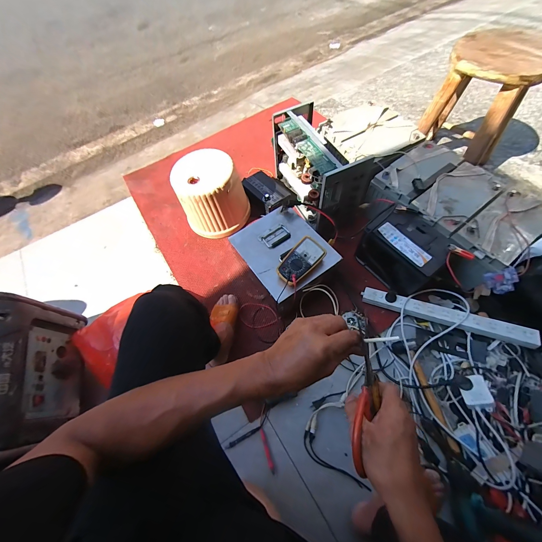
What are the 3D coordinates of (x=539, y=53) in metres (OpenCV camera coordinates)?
(0.891, -0.723, 0.824)

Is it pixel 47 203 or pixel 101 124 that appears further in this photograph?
pixel 101 124

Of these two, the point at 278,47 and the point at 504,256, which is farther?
the point at 278,47

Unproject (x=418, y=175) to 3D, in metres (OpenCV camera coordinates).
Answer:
(0.542, -0.350, 0.910)

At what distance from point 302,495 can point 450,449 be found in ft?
1.41

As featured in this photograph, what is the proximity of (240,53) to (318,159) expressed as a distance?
1751 mm

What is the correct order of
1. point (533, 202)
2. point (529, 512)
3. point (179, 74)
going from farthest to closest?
point (179, 74)
point (533, 202)
point (529, 512)

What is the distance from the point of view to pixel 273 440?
0.75 m

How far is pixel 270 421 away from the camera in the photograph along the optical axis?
0.77 metres

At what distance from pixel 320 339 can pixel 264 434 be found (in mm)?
612

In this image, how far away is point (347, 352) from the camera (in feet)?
1.12

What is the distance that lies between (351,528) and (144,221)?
4.277 ft

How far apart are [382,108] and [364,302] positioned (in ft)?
2.81

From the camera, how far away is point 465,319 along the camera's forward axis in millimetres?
775

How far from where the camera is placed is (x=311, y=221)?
1.08 metres

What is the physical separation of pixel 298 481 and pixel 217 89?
7.244 ft

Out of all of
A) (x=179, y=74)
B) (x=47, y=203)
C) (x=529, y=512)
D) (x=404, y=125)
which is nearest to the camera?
(x=529, y=512)

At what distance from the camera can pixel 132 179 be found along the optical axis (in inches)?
51.10

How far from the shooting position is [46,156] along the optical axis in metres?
1.51

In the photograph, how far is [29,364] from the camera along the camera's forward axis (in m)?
0.66

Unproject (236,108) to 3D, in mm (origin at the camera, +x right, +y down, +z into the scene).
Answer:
(-226, -1055, 1612)

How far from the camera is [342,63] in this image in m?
1.78

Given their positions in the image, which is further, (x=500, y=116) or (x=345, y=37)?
(x=345, y=37)
